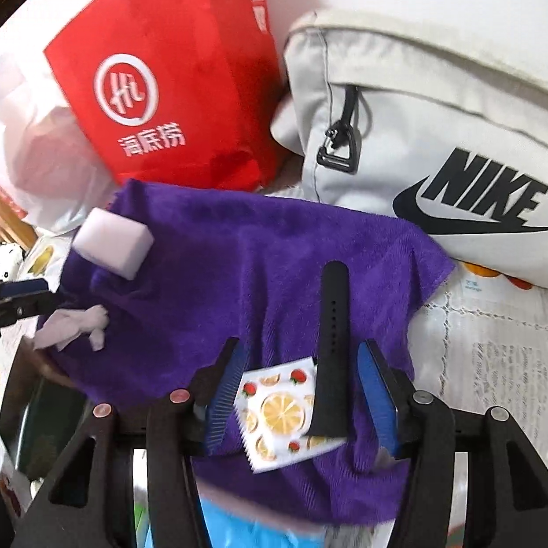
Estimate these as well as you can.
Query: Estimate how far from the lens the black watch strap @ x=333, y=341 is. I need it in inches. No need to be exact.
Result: 7 inches
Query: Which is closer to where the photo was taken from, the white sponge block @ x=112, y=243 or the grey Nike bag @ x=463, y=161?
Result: The grey Nike bag
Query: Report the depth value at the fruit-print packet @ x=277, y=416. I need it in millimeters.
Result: 148 millimeters
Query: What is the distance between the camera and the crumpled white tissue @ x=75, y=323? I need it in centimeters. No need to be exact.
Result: 19 centimeters
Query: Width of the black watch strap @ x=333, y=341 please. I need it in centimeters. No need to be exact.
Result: 2 centimeters
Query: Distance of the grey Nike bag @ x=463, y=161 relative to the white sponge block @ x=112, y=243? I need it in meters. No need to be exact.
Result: 0.30 meters
